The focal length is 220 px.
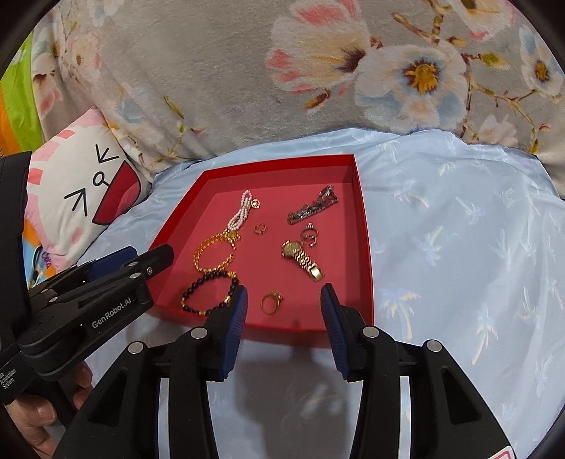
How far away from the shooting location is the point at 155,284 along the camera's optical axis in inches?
9.22

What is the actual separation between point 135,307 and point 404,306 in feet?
0.688

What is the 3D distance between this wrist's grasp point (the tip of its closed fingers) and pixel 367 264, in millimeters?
77

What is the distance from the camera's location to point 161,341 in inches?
7.61

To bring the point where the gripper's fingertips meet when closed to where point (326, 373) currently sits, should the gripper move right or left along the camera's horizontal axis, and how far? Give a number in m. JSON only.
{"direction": "right", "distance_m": 0.033}

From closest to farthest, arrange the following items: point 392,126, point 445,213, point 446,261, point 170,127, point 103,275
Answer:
point 103,275 → point 446,261 → point 445,213 → point 392,126 → point 170,127

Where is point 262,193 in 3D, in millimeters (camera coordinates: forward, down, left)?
(337, -69, 33)

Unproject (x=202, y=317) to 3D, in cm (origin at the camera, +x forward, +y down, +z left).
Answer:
(15.6, 6.4, 6.4)

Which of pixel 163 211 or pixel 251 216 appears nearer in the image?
pixel 251 216

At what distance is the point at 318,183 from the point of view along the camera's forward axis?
0.323 meters

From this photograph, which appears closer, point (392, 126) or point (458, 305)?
point (458, 305)

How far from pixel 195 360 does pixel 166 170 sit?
55.8 centimetres

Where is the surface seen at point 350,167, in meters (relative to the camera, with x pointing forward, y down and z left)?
(0.294, -0.100, -0.095)

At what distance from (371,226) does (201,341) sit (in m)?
0.230

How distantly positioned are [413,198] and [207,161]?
0.411 meters

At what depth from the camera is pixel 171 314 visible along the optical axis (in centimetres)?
17.5

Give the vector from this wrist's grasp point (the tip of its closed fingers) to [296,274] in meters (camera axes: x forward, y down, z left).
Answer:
(0.097, 0.003, -0.012)

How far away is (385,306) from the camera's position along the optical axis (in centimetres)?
18.0

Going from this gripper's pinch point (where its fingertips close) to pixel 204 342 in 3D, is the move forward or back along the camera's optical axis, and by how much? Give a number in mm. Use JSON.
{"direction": "back", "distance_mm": 58}

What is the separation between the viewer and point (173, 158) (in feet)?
1.584

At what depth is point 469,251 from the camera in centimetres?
18.1

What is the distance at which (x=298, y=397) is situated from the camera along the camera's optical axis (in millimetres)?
140

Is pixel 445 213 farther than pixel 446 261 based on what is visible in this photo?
Yes

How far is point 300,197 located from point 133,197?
1.534ft

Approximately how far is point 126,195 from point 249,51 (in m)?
0.451

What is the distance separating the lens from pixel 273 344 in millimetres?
177

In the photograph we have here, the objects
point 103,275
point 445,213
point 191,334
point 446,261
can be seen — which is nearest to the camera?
point 191,334
